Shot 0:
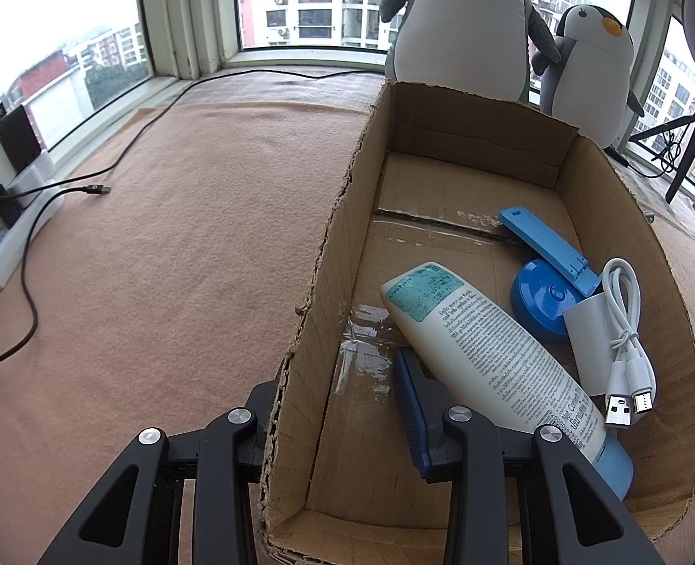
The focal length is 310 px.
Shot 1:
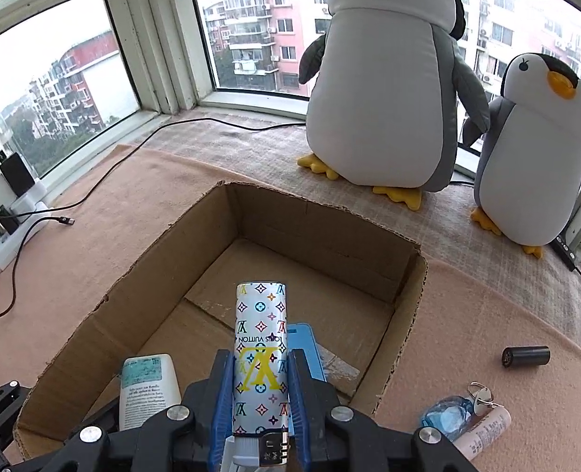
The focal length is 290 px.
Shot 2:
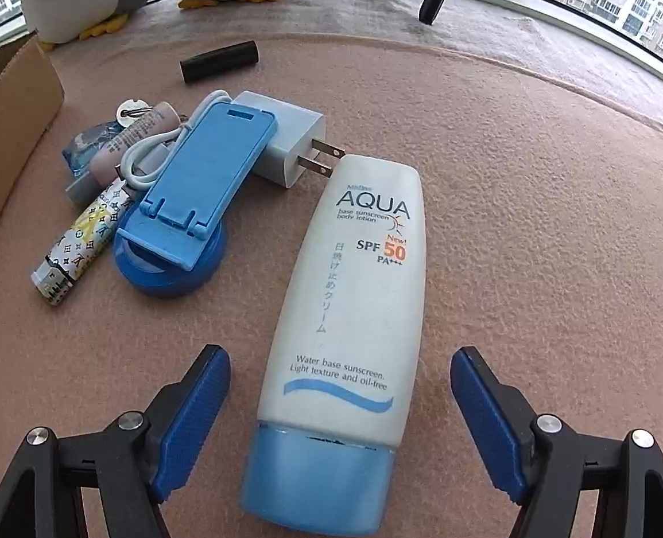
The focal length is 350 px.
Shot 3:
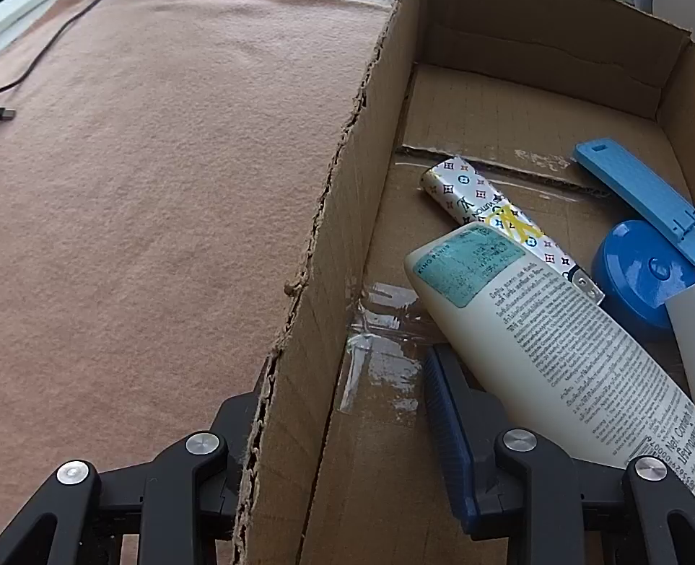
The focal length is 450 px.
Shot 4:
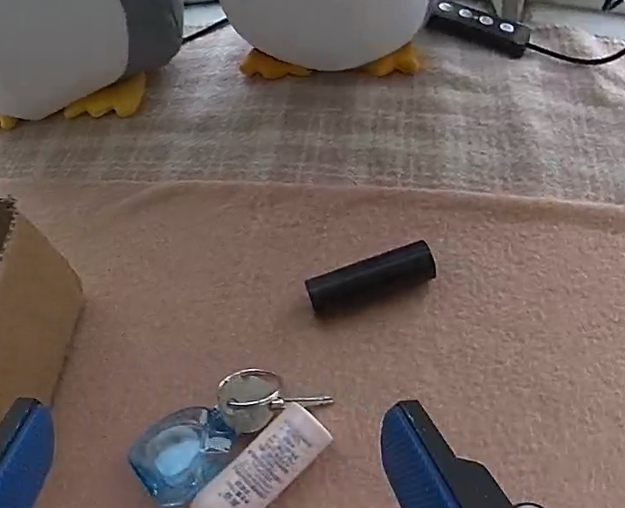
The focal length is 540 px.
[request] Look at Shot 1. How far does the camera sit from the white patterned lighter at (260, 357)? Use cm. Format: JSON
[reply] {"estimate_cm": 10.6}
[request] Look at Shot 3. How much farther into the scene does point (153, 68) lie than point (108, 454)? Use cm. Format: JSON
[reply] {"estimate_cm": 10.8}
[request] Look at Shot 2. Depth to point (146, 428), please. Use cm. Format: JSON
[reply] {"estimate_cm": 7.0}
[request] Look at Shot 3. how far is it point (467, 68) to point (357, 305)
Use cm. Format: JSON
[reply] {"estimate_cm": 15.8}
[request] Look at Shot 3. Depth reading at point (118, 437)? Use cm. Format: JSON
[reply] {"estimate_cm": 12.2}
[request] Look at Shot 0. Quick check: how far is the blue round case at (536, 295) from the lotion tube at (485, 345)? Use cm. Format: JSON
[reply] {"estimate_cm": 6.1}
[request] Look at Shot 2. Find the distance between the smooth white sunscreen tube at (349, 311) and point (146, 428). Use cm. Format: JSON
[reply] {"estimate_cm": 6.6}
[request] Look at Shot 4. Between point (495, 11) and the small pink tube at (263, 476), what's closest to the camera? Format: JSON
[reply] {"estimate": "small pink tube at (263, 476)"}
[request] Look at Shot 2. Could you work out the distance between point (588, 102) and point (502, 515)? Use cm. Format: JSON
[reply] {"estimate_cm": 31.4}
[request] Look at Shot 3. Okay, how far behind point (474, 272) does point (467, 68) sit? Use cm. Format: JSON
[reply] {"estimate_cm": 9.9}
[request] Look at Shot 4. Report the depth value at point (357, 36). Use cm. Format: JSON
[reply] {"estimate_cm": 27.1}
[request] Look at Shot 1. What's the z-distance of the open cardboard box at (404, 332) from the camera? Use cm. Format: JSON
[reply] {"estimate_cm": 14.0}
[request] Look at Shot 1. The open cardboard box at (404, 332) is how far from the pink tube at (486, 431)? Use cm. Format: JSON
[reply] {"estimate_cm": 10.3}
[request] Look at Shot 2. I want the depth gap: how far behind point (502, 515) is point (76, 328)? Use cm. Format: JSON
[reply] {"estimate_cm": 2.5}
